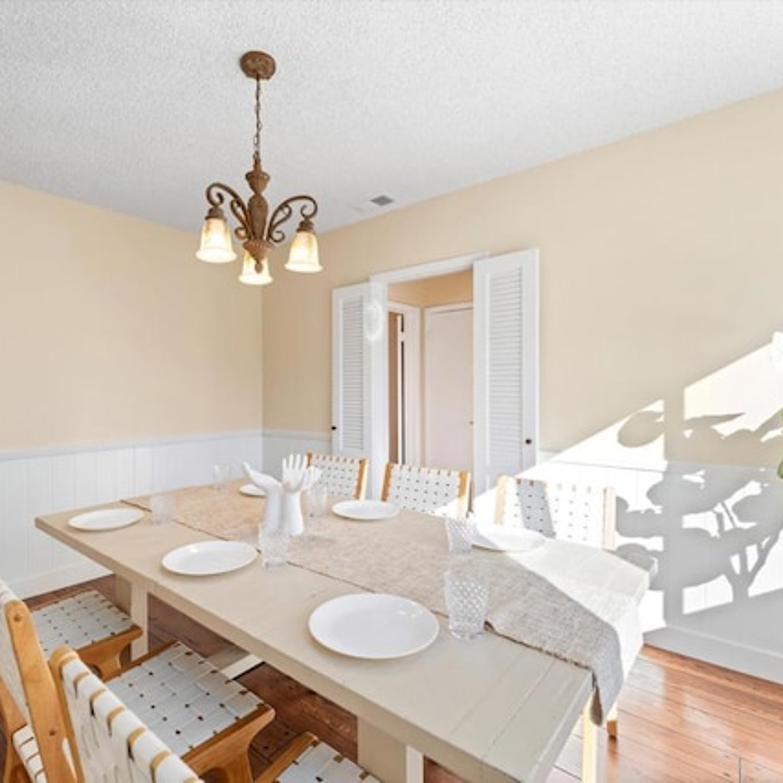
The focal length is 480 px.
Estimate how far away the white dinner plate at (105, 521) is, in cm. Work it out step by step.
Edges: (67, 524), (143, 515)
Actual size ≈ 30.3 cm
Size in the image = √((143 − 67)² + (524 − 515)²) = 77 px
Distance = focal length × actual size / size in the image = 480 × 30.3 / 77 = 188.9 cm
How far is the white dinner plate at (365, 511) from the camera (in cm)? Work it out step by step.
Edges: (331, 509), (400, 509)
Actual size ≈ 28.7 cm
Size in the image = 400 − 331 = 69 px
Distance = focal length × actual size / size in the image = 480 × 28.7 / 69 = 199.7 cm
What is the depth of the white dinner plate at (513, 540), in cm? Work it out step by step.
Edges: (470, 533), (544, 542)
Actual size ≈ 25.2 cm
Size in the image = √((544 − 470)² + (542 − 533)²) = 75 px
Distance = focal length × actual size / size in the image = 480 × 25.2 / 75 = 161.3 cm
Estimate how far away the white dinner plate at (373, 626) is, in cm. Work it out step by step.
Edges: (307, 625), (439, 625)
Actual size ≈ 30.9 cm
Size in the image = 439 − 307 = 132 px
Distance = focal length × actual size / size in the image = 480 × 30.9 / 132 = 112.4 cm
